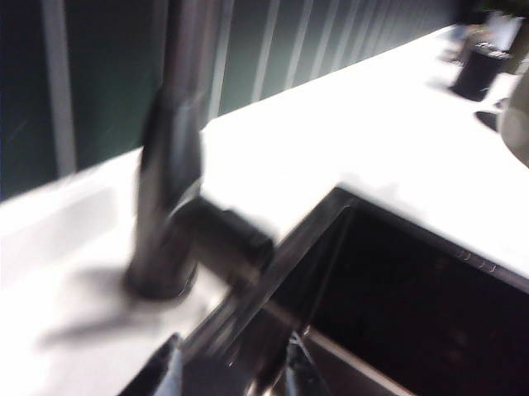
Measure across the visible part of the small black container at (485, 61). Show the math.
True size ≈ 6.5 cm
Opposite edges: (465, 64), (493, 79)
Size in pixels = √((493 − 465)² + (79 − 64)²) = 32 px
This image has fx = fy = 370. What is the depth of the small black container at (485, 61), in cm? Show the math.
Distance = focal length × true size / size in pixels = 370 × 6.5 / 32 = 75.2 cm
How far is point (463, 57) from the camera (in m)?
1.023
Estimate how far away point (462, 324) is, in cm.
39.8
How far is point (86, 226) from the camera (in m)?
0.271
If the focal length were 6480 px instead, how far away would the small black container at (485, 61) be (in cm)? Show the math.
Distance = focal length × true size / size in pixels = 6480 × 6.5 / 32 = 1316.2 cm
